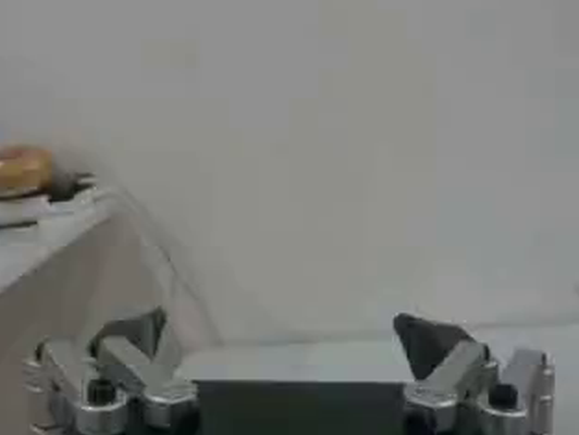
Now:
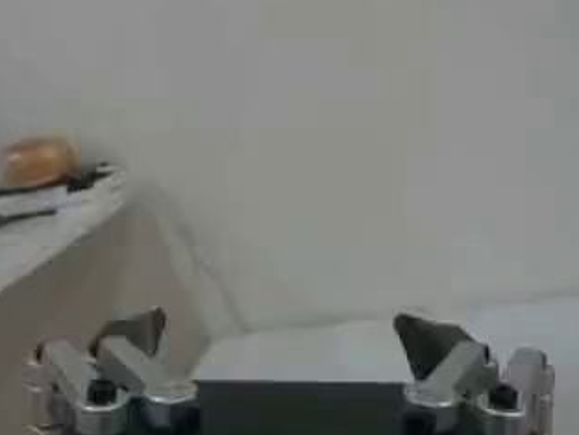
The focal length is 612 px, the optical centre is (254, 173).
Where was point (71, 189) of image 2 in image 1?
[52, 200]
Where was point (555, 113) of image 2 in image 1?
[531, 148]
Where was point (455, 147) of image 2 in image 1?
[433, 175]
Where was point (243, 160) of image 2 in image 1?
[224, 177]
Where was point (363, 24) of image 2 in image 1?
[348, 51]
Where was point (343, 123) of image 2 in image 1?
[324, 146]
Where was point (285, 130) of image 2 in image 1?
[268, 150]
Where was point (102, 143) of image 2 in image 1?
[85, 151]
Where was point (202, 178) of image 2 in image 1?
[183, 193]
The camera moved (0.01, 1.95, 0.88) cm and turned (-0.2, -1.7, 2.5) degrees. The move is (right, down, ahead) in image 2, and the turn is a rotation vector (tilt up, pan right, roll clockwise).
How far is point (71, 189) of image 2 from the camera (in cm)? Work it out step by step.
In image 1: (52, 200)
Lens distortion: small
Corrected for the turn = (52, 200) rotated by (0.2, 1.7, -2.5) degrees = (73, 206)
Parallax in y = 206 - 189 = 17 px
Pixels from centre = 206 - 173 = 33 px
Depth = (focal length * move down - pixels from centre * move ahead) / parallax = (612 * 1.95 - 33 * 0.88) / 17 = (1193.4 - 29.04) / 17 = 1164.36 / 17 = 68.5 cm
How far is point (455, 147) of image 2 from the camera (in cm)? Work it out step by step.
In image 1: (433, 175)
Lens distortion: small
Corrected for the turn = (433, 175) rotated by (0.2, 1.7, -2.5) degrees = (453, 165)
Parallax in y = 165 - 147 = 18 px
Pixels from centre = 165 - 173 = -8 px
Depth = (focal length * move down - pixels from centre * move ahead) / parallax = (612 * 1.95 - (-8) * 0.88) / 18 = (1193.4 - (-7.04)) / 18 = 1200.44 / 18 = 66.7 cm
